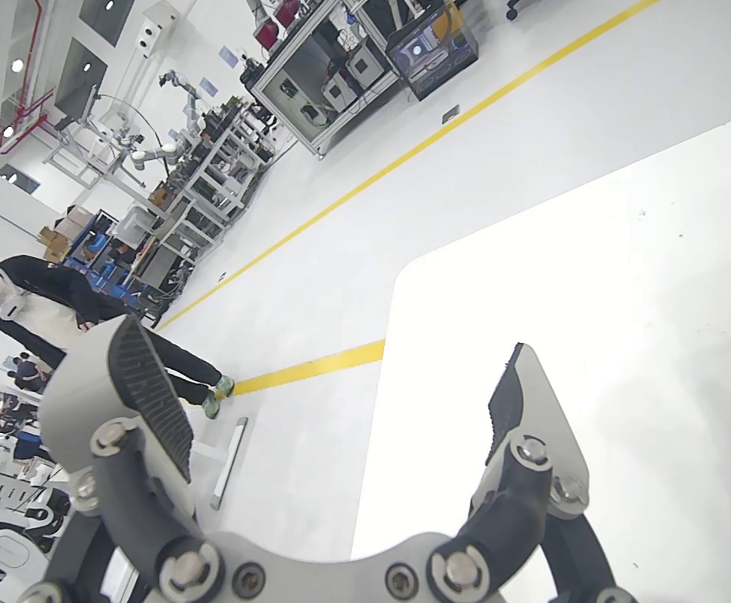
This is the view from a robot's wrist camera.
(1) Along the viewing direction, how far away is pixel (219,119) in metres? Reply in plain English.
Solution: From the lens, pixel (219,119) is about 4.77 meters away.
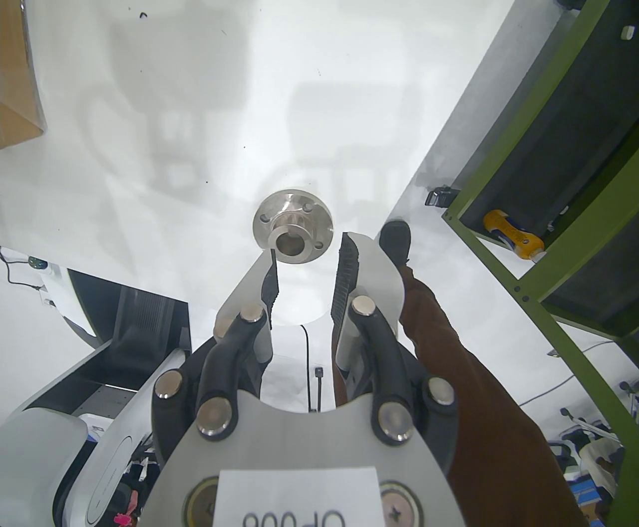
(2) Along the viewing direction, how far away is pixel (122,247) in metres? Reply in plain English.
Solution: From the lens, pixel (122,247) is about 0.20 meters away.
